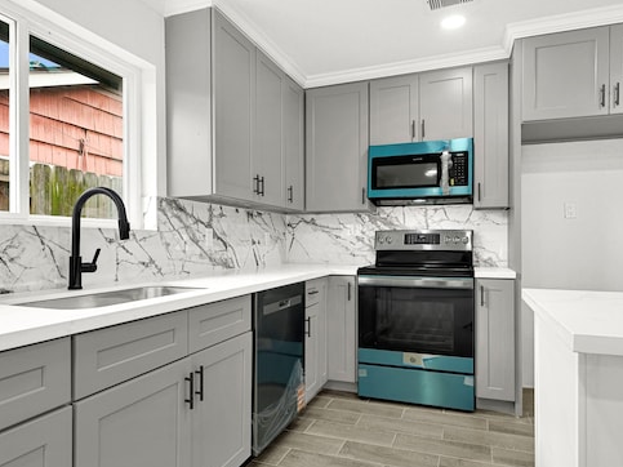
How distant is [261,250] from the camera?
3.43m

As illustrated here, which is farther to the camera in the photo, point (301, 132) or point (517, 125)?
point (301, 132)

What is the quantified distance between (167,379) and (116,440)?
0.24 m

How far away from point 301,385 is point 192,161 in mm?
1460

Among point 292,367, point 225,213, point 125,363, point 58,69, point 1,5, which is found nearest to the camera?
point 125,363

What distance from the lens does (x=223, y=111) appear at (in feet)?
7.75

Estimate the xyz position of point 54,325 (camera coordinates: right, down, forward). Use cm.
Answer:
(-63, 23, 103)

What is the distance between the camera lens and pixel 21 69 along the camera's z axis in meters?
1.74

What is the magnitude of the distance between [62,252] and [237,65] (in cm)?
144

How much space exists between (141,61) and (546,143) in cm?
285

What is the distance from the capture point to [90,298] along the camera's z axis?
1.70 metres

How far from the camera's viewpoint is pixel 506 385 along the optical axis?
2660 mm

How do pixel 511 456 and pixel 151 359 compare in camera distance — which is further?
pixel 511 456

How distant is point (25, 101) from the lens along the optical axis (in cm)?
174

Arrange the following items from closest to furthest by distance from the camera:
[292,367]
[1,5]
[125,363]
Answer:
[125,363], [1,5], [292,367]

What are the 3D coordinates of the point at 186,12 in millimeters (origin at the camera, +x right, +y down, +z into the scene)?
(-681, -1205, 2314)

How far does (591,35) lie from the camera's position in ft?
8.45

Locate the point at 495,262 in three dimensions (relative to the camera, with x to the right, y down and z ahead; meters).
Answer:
(1.45, 0.23, 3.23)

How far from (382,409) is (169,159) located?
2.08 meters

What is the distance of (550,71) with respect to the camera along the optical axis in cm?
265

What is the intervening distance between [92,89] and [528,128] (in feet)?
8.90

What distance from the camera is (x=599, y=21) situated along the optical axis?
2545mm
